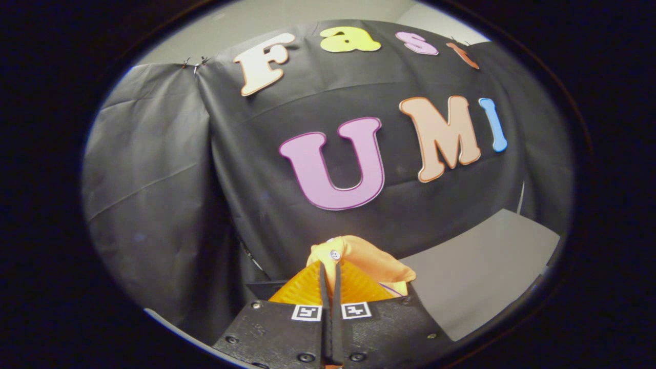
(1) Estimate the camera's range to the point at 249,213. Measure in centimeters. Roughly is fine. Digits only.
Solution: 48
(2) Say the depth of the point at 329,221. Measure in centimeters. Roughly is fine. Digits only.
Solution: 56
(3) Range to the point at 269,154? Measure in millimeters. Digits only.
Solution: 483
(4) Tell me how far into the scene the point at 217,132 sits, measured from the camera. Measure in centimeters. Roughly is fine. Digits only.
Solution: 42
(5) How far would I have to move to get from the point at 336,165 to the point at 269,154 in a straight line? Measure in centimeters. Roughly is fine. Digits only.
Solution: 21
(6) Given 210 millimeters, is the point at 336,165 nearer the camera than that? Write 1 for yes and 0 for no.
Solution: 0
